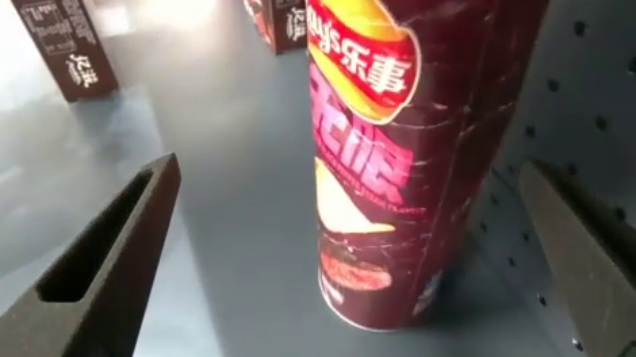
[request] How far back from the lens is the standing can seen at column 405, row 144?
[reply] 5.0 in.
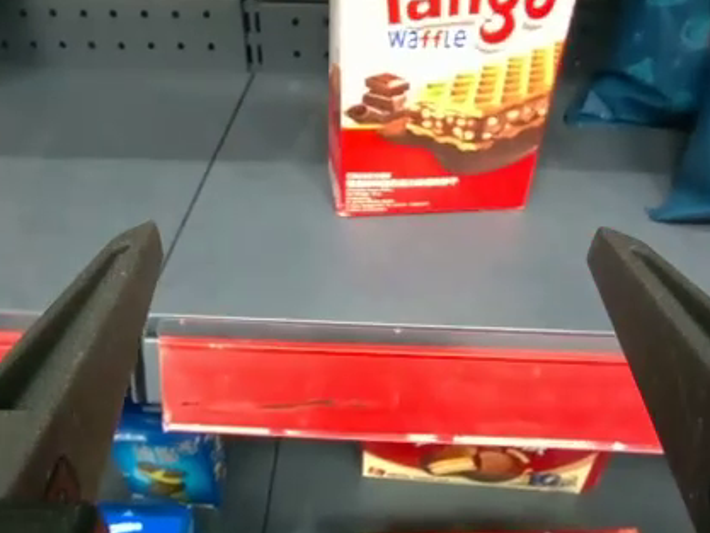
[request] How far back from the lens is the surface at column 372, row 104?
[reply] 9.9 in.
